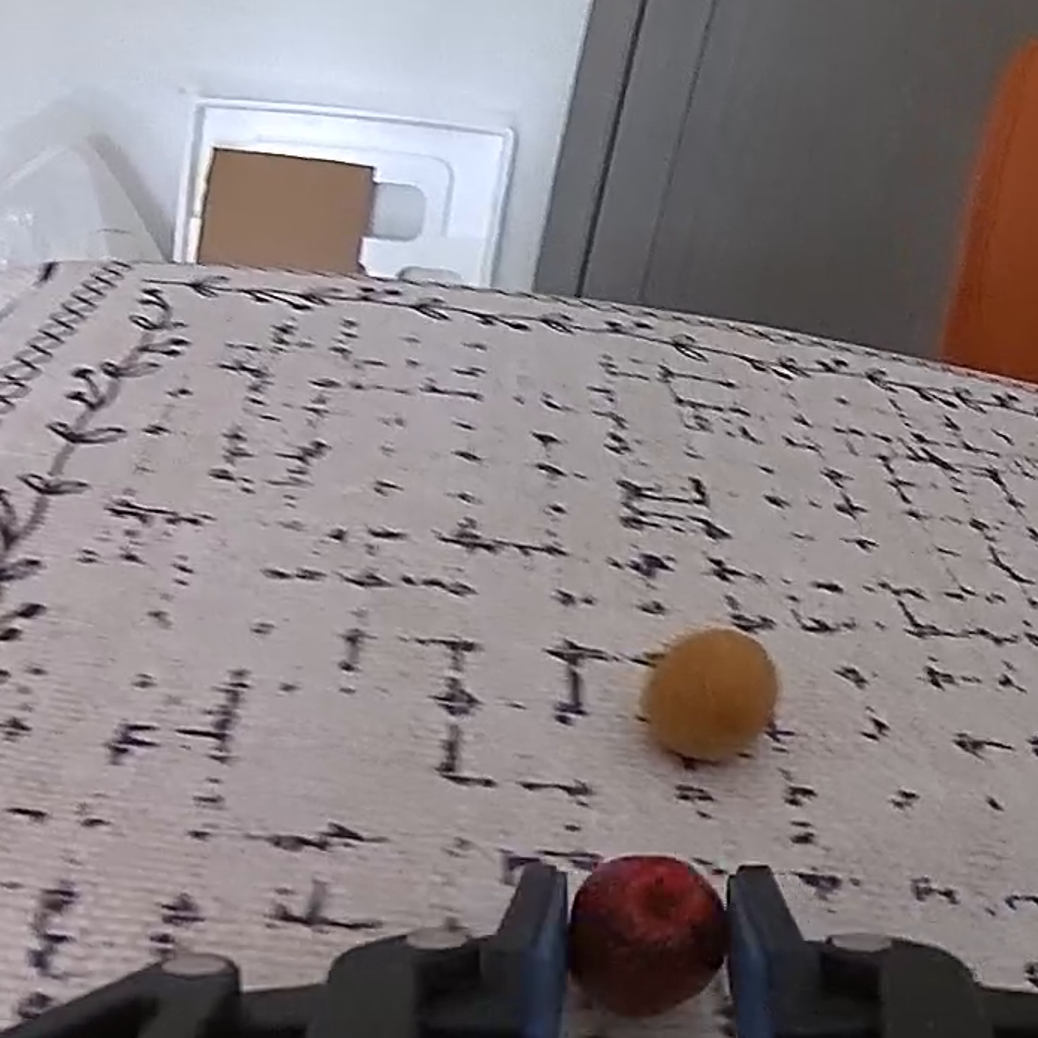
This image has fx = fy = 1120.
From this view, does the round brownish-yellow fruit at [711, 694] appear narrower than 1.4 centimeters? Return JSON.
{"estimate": false}
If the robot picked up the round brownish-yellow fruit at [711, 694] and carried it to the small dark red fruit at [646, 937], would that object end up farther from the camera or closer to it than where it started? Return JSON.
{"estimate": "closer"}
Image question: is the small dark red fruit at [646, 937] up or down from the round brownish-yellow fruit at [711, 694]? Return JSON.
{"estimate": "down"}
